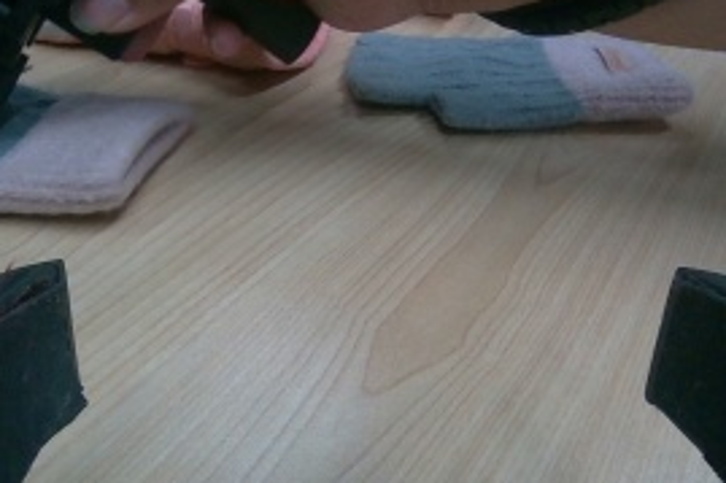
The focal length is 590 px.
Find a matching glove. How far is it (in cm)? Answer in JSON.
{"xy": [500, 82], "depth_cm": 28.3}
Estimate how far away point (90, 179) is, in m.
0.21
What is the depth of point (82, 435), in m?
0.14
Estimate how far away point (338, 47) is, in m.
0.34
